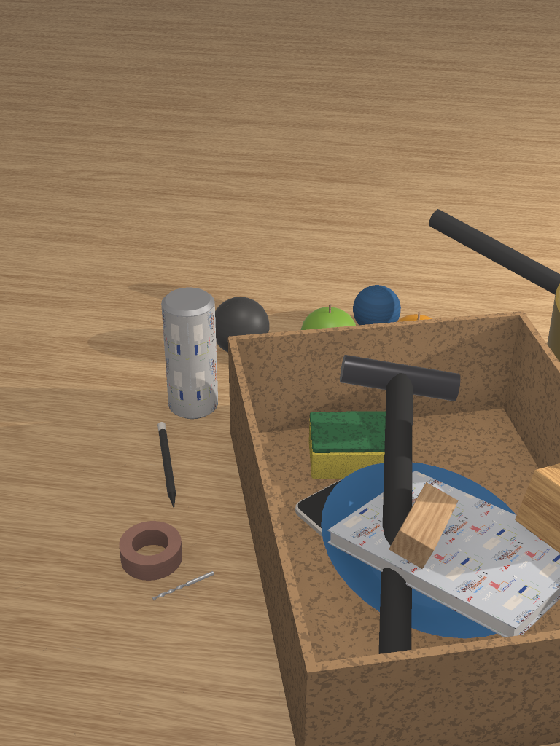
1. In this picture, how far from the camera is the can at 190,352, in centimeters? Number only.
99.1
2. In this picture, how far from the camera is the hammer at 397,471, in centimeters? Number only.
84.5
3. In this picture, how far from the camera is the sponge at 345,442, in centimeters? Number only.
94.7
